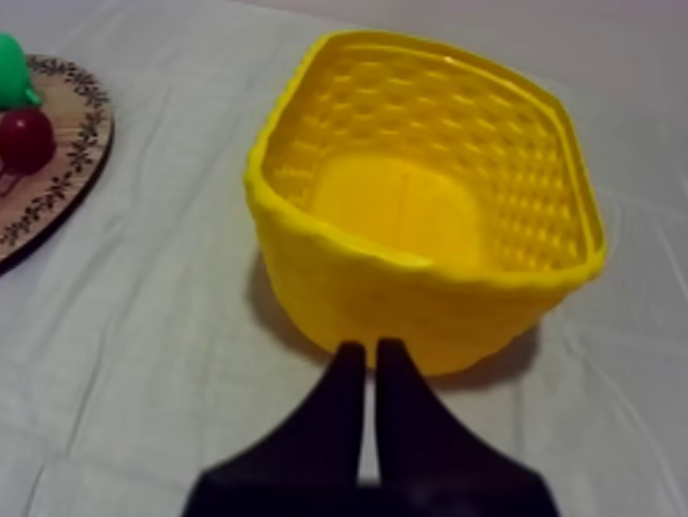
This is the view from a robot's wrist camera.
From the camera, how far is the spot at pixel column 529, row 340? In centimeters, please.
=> Close to 32.9 centimeters.
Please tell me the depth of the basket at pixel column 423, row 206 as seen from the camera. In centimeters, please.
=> It's about 39.1 centimeters away.
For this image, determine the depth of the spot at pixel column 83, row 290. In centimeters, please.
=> It's 29.7 centimeters away.
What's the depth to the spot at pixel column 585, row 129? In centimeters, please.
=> Roughly 52.6 centimeters from the viewpoint.
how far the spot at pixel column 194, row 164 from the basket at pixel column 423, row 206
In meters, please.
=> Estimated: 0.174 meters.
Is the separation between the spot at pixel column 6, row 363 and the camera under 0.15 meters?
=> no
